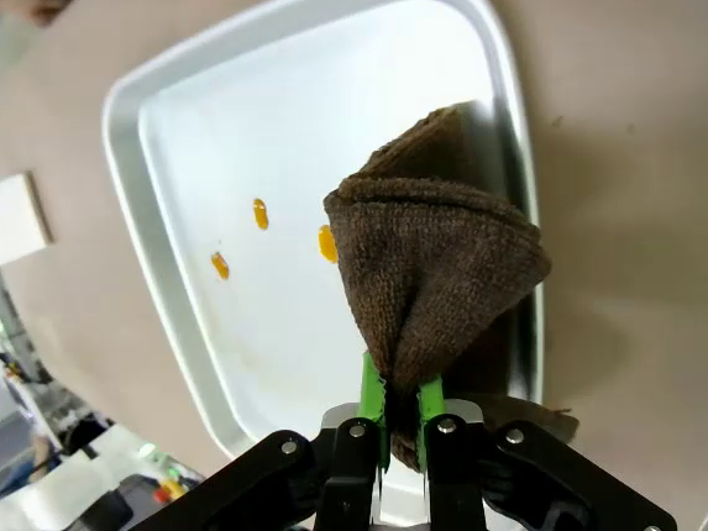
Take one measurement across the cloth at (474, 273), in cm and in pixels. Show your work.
Actual size ≈ 5.5 cm
Opposite edges: (352, 311), (544, 253)
Size in pixels = √((544 - 352)² + (311 - 253)²) = 201 px
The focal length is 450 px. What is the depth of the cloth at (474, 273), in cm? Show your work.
Depth = focal length × actual size / size in pixels = 450 × 5.5 / 201 = 12.3 cm
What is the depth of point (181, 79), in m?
0.278
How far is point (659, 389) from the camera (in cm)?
16.8
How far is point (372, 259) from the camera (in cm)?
11.9
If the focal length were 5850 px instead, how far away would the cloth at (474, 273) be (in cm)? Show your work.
Depth = focal length × actual size / size in pixels = 5850 × 5.5 / 201 = 160.1 cm
